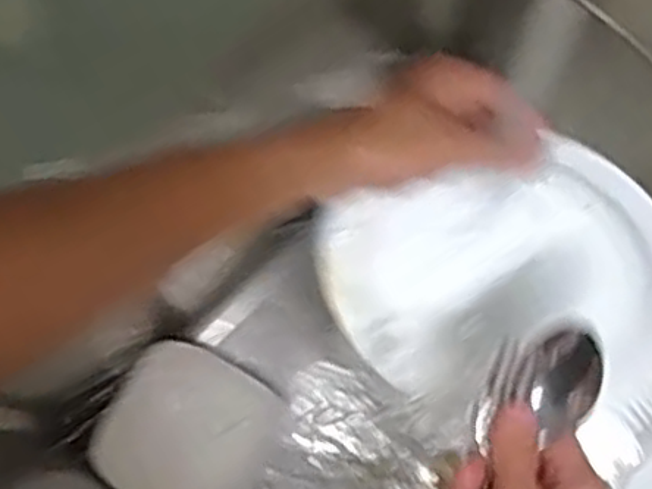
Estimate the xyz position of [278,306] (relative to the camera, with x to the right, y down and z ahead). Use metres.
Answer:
(-0.047, 0.062, 0.929)

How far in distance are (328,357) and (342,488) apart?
0.131 m

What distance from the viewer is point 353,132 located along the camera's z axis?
0.494m

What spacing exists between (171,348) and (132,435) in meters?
0.087

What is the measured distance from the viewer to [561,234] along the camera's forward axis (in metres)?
0.569

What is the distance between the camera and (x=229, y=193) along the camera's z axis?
1.569ft

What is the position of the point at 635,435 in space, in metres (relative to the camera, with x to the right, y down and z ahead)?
(0.305, 0.188, 0.886)

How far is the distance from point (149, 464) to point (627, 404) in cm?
46.1

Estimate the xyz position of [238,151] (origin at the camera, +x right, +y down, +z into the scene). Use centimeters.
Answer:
(-4.3, -4.6, 47.1)

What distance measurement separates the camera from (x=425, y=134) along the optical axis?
50.8cm

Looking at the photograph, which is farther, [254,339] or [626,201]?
[254,339]

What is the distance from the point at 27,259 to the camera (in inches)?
16.89

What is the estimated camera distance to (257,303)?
3.058 feet

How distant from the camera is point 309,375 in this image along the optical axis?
3.029 ft

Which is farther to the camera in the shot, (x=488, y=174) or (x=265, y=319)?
(x=265, y=319)

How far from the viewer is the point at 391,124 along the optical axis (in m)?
0.500

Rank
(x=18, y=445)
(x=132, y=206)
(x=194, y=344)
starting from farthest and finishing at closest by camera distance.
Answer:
(x=194, y=344), (x=18, y=445), (x=132, y=206)

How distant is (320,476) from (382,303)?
35.5 cm

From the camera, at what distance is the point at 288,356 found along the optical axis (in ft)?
3.031

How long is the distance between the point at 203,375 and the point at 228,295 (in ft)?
0.313

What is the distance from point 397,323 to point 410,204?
0.087 m

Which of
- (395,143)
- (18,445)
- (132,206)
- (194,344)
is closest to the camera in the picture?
(132,206)
